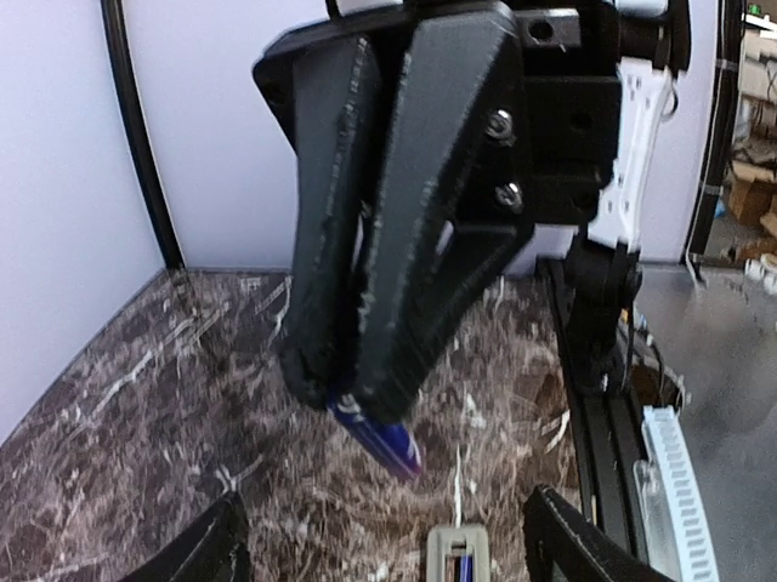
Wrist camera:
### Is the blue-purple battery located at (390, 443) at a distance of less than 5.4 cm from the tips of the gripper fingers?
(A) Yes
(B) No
A

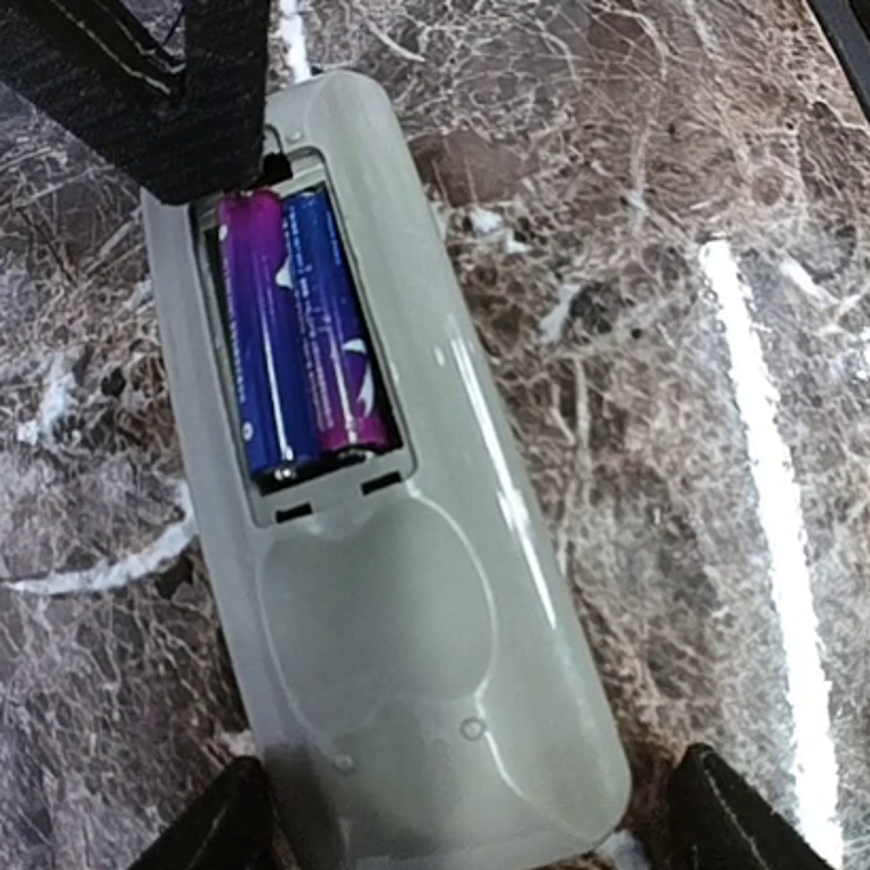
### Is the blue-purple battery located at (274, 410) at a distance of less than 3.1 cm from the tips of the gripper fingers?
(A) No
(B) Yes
A

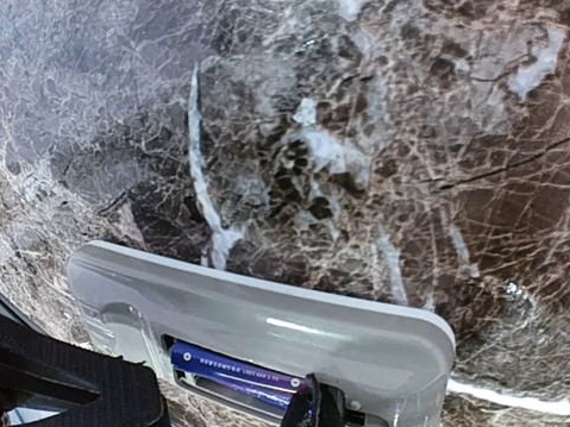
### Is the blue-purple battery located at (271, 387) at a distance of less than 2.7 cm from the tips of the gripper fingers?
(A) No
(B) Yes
B

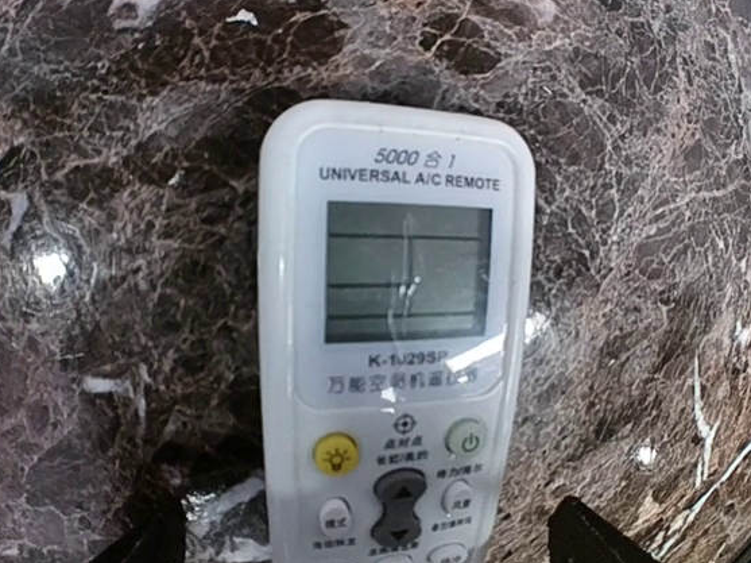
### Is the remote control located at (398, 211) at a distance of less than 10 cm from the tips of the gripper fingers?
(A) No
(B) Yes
B

